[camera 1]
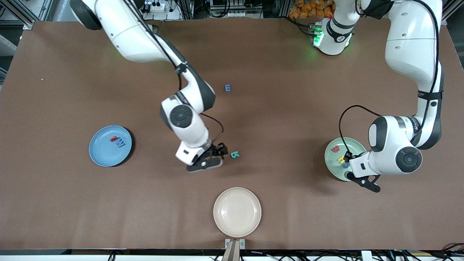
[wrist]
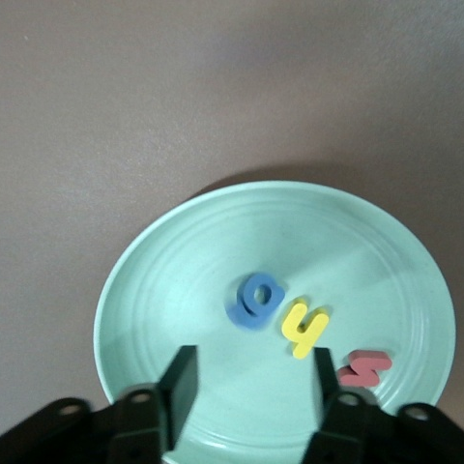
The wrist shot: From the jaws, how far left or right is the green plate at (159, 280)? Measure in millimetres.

Left: 55 millimetres.

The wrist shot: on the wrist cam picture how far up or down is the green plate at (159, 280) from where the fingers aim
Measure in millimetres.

Up: 34 millimetres.

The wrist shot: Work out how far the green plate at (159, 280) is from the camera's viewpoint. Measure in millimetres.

About 207 millimetres.

